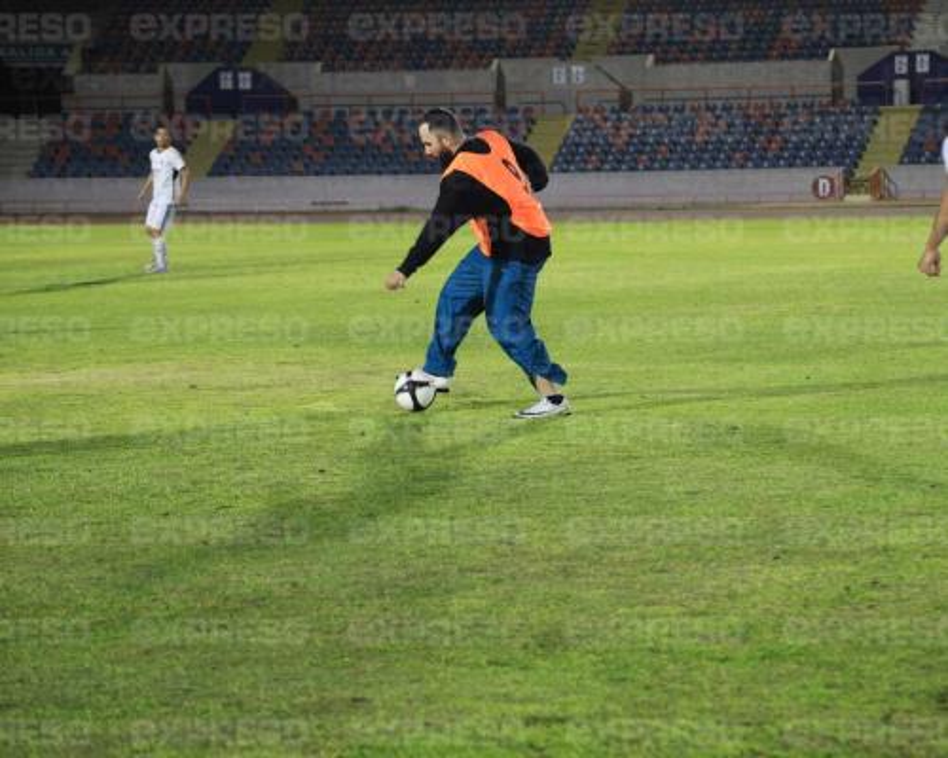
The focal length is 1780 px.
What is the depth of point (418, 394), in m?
11.812
